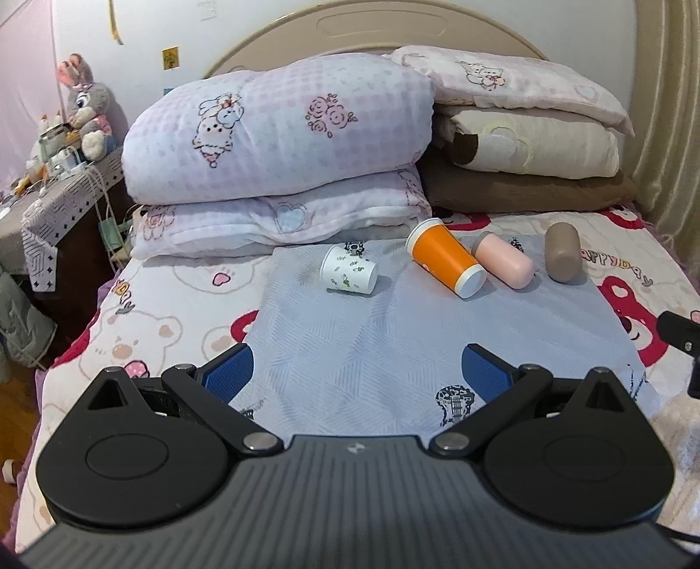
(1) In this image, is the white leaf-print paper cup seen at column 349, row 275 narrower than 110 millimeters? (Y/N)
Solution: Y.
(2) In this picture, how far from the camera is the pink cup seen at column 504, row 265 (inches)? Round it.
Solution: 21 inches.
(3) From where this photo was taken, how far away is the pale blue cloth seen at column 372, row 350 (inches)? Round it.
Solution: 18 inches.
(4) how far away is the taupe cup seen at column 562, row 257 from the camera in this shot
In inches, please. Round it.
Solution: 20 inches.
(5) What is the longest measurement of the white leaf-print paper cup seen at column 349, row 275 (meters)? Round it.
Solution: 0.09 meters.
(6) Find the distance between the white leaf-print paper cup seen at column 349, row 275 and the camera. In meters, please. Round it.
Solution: 0.53 meters.
